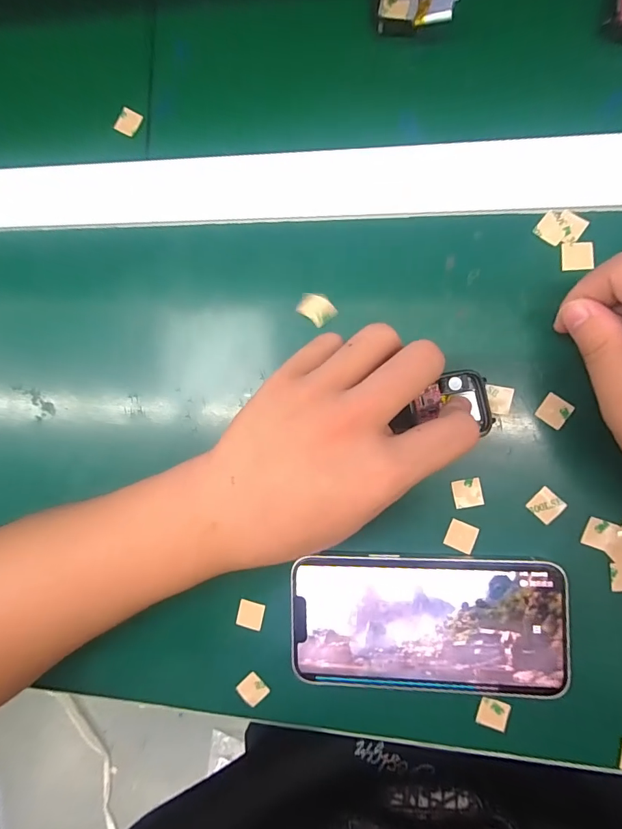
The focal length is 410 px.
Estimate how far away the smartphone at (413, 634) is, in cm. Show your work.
Opposite edges: (292, 622), (568, 629)
Real size parallel to the image plane ≈ 15.1 cm
Size in pixels = √((568 − 292)² + (629 − 622)²) = 276 px
Distance from the camera = focal length × real size ÷ size in pixels = 410 × 15.1 ÷ 276 = 22.4 cm
